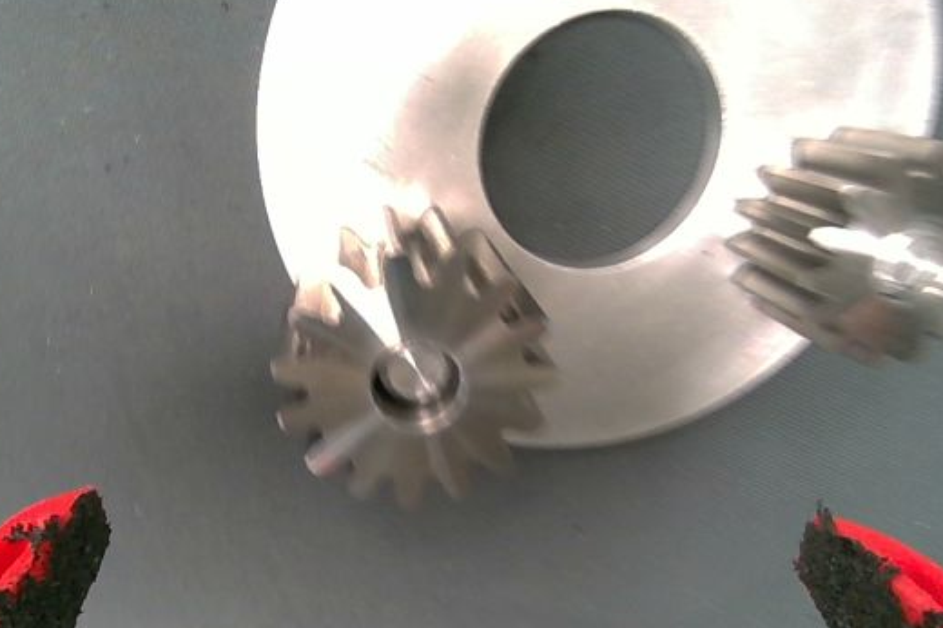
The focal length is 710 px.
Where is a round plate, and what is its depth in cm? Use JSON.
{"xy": [405, 15], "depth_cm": 13.4}
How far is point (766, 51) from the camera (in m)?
0.143
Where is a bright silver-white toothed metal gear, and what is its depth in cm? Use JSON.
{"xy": [847, 247], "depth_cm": 13.0}
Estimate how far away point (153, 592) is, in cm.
19.3
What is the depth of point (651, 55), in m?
0.146
